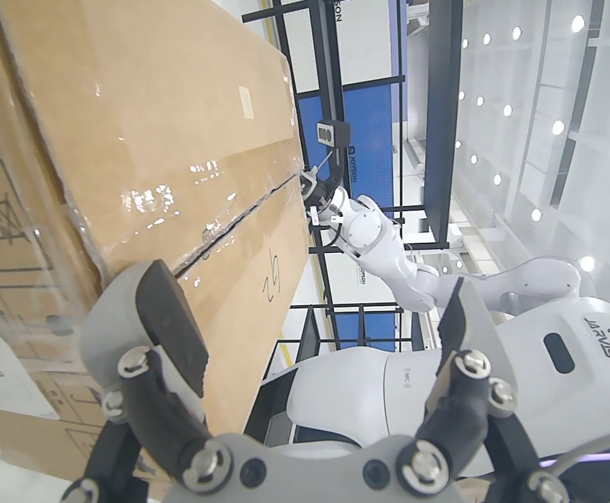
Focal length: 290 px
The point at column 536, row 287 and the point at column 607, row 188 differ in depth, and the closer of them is the point at column 536, row 287.
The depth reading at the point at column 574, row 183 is 12.4 ft.
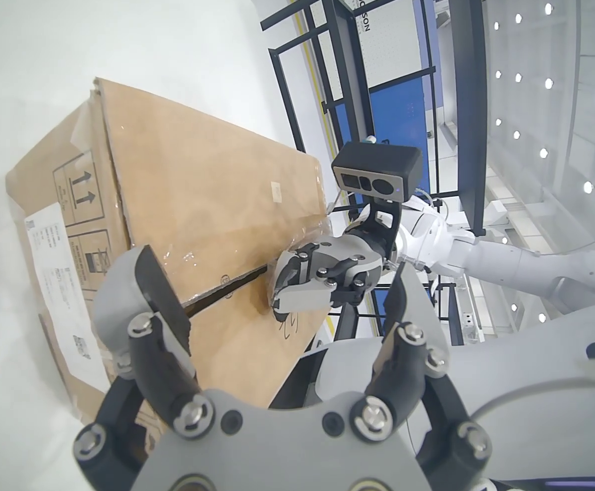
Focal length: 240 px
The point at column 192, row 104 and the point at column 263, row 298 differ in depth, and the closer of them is the point at column 263, row 298.
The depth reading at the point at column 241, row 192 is 0.7 ft.
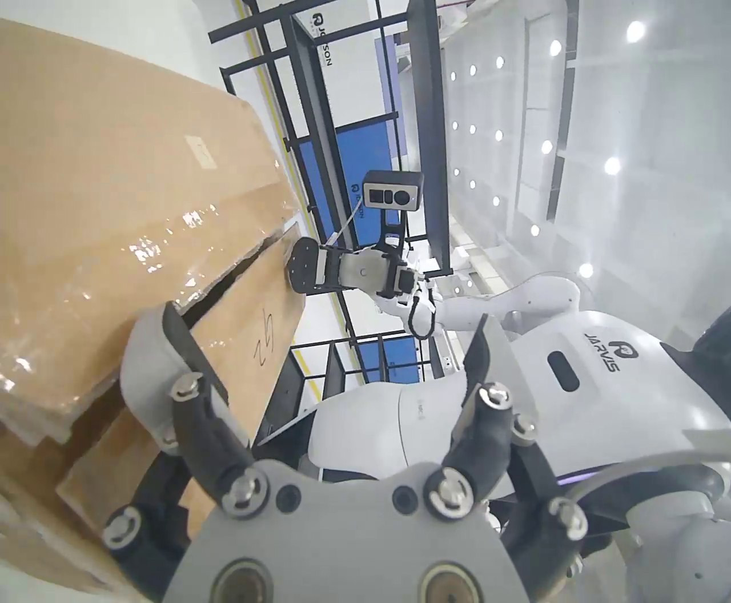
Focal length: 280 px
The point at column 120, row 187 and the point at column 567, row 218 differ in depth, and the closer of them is the point at column 120, row 187.
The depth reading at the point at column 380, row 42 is 7.3 ft.
